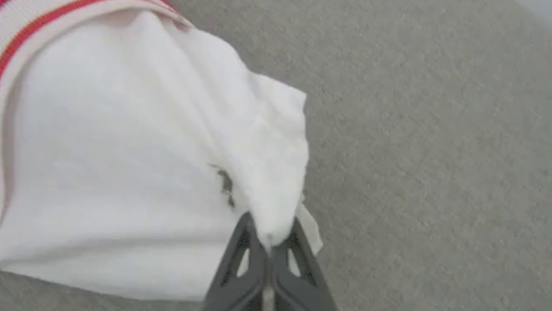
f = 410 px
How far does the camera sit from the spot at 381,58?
In camera coordinates, the spot at 381,58 has a depth of 26.6 centimetres.
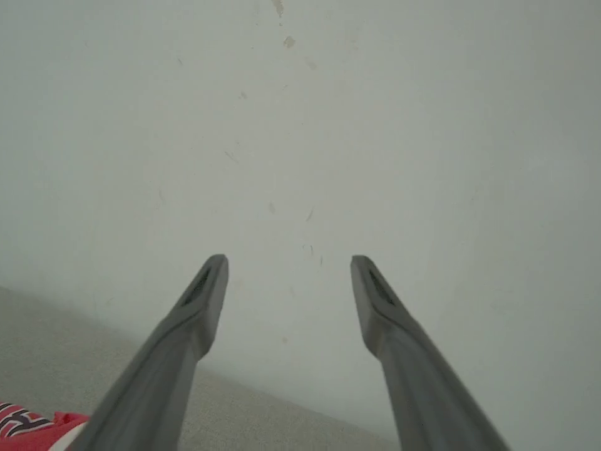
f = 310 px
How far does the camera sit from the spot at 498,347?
In camera coordinates, the spot at 498,347 has a depth of 45.2 centimetres.
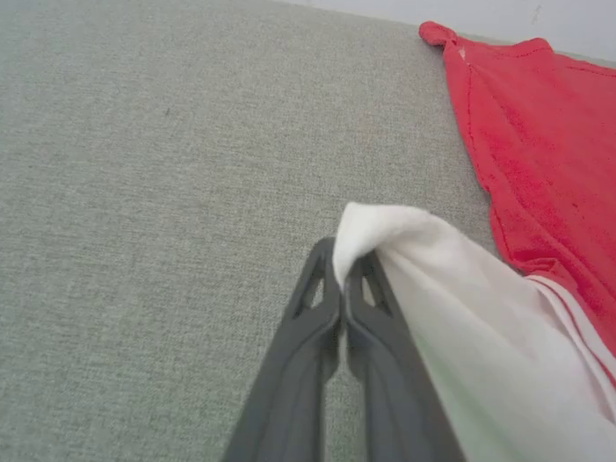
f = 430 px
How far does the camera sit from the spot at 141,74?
In camera coordinates, the spot at 141,74 has a depth of 28.6 centimetres.
